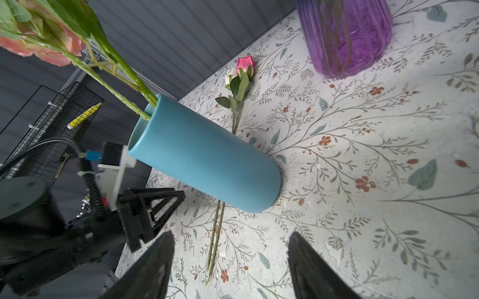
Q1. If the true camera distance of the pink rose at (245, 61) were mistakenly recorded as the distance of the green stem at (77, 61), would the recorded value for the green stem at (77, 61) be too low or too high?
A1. Too high.

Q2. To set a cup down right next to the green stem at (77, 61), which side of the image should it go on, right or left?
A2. Left.

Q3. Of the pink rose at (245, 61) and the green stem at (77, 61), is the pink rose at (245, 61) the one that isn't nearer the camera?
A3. Yes.

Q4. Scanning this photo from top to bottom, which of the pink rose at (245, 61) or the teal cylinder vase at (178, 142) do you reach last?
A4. The teal cylinder vase.

